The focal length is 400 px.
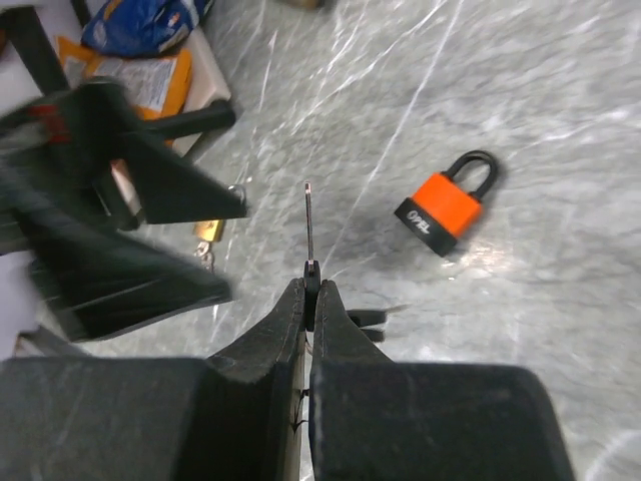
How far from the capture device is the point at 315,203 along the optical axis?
355 millimetres

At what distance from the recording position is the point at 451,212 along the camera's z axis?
25.5cm

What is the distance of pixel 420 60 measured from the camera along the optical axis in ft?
1.040

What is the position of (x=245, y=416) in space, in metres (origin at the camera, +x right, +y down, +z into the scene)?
(-0.010, 0.023, 0.050)

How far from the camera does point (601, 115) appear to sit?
9.15 inches

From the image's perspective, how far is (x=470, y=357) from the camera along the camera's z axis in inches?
9.86

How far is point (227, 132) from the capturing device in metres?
0.457

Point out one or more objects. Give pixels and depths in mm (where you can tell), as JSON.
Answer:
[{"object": "small brass padlock", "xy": [208, 230], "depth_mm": 430}, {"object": "key", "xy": [308, 223]}]

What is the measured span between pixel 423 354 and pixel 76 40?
0.871 m

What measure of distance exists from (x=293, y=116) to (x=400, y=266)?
19.6cm

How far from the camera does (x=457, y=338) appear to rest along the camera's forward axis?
0.258 meters

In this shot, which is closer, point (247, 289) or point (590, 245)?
point (590, 245)

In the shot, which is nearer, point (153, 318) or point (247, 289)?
point (153, 318)

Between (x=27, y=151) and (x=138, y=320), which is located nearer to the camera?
(x=27, y=151)

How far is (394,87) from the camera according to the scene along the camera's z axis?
0.328 m

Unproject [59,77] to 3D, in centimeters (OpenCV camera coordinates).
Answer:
(-24.2, -14.5, 35.1)

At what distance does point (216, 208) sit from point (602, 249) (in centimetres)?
24.3

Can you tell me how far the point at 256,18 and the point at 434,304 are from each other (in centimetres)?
39.9
